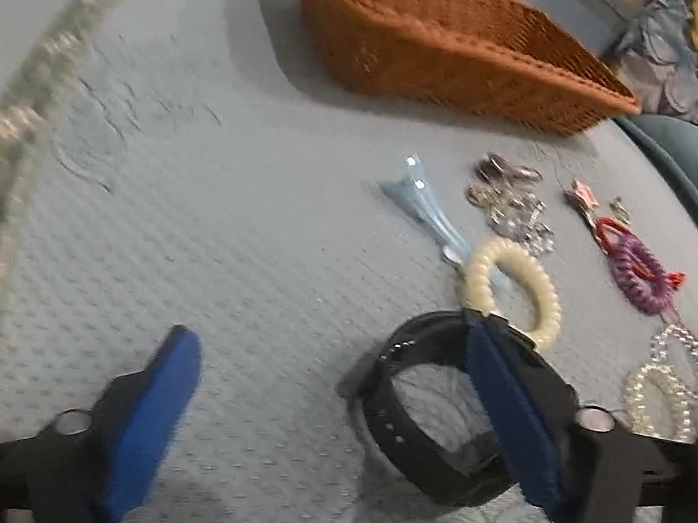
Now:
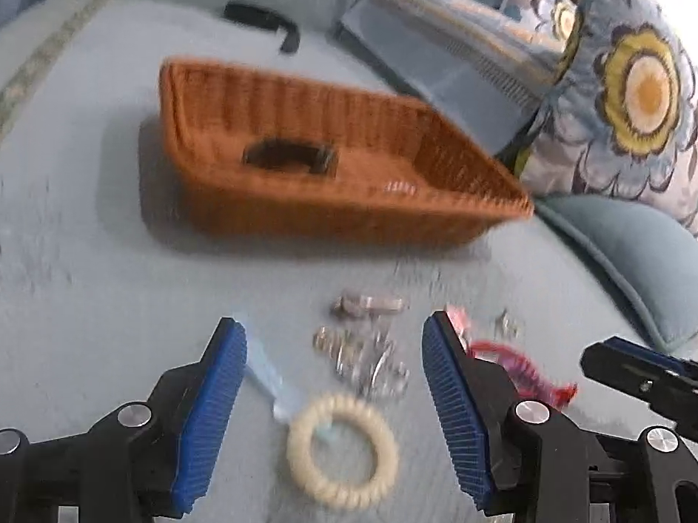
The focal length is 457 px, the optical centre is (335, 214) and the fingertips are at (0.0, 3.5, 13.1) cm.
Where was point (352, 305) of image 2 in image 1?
[502, 164]
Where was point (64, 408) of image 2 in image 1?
[229, 243]
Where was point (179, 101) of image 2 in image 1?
out of view
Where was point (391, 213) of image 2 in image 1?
[532, 82]
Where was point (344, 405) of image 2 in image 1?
[509, 252]
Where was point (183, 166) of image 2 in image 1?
[349, 5]
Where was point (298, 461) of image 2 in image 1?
[478, 297]
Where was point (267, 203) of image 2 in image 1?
[430, 51]
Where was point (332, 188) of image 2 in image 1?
[484, 49]
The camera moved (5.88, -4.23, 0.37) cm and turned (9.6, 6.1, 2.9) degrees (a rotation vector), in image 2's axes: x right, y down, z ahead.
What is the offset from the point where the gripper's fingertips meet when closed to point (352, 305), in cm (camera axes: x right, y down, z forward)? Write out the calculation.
In image 1: (502, 164)
Lens distortion: too large to triangulate
Depth by eye ~ 26.4 cm
Right of the camera = (x - centre x) * depth / focal length = (352 - 335) * 26.4 / 457 = 1.0 cm
Down from the camera = (y - centre y) * depth / focal length = (305 - 214) * 26.4 / 457 = 5.3 cm
Offset = (right, down, depth) - fingertips = (1.0, 5.3, 26.4) - (0.0, 3.5, 13.1) = (1.0, 1.8, 13.3) cm
Would closing now pinch that exact spot? no
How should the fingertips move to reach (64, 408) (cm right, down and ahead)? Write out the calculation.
In image 1: (229, 243)
Lens distortion: too large to triangulate
Depth by eye ~ 15.6 cm
Right of the camera ~ -11.6 cm
Down from the camera ~ 8.3 cm
Offset = (right, down, depth) - fingertips = (-11.6, 8.3, 15.6) - (0.0, 3.5, 13.1) = (-11.6, 4.8, 2.5) cm
Would closing now pinch that exact spot? no
